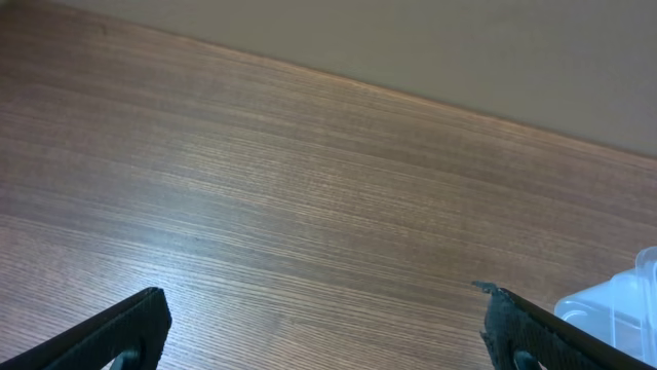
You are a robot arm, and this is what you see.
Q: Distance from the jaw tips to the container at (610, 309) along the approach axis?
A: About 5.3 inches.
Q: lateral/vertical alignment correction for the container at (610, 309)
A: It needs 9.4 inches to the right and 5.8 inches down.
